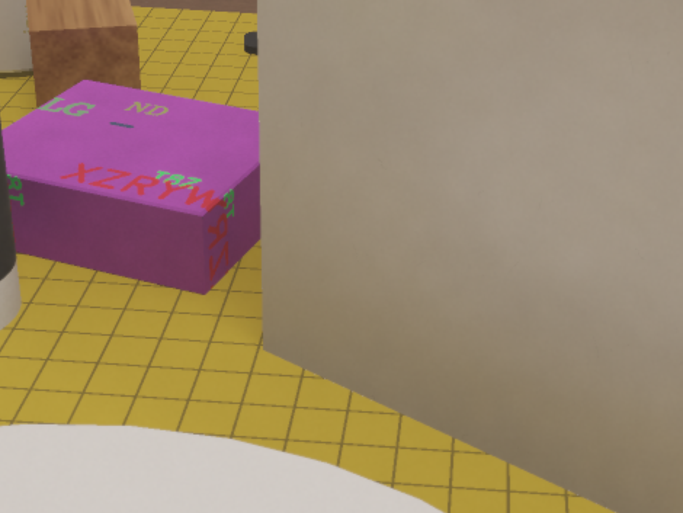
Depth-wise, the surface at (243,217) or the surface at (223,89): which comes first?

surface at (243,217)

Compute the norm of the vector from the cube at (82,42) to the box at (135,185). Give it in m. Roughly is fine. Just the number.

0.11

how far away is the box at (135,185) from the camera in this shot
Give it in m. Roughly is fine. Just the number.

0.40

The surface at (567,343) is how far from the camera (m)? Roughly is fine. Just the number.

0.30

